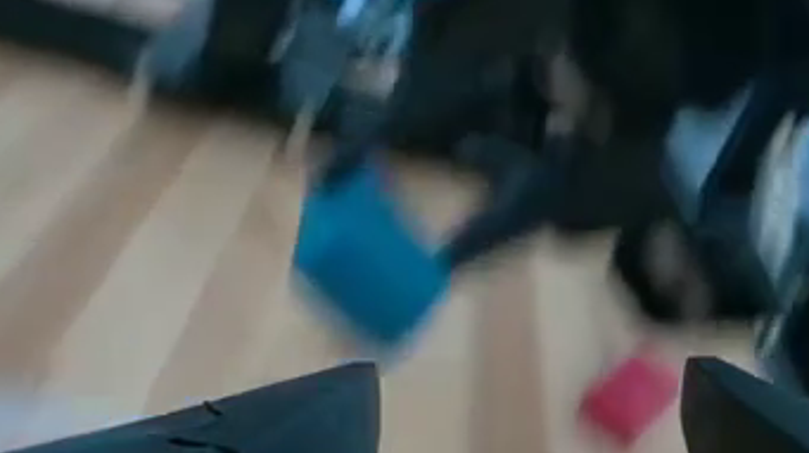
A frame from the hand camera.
[request] Which way, left or right, would the red block at (627, 397) travel in the picture if someone kicked it straight away from the blue block at (373, 254)?
[reply] right
[request] Suppose a detector swapped the horizontal pixel positions of the blue block at (373, 254) and the red block at (627, 397), with x growing rightward. Would the x-value it gives the red block at (627, 397) be too large or too small?
[reply] too small
[request] If a depth cutoff kept only the closer of the blue block at (373, 254) and the red block at (627, 397), would the blue block at (373, 254) be cut out?
[reply] no
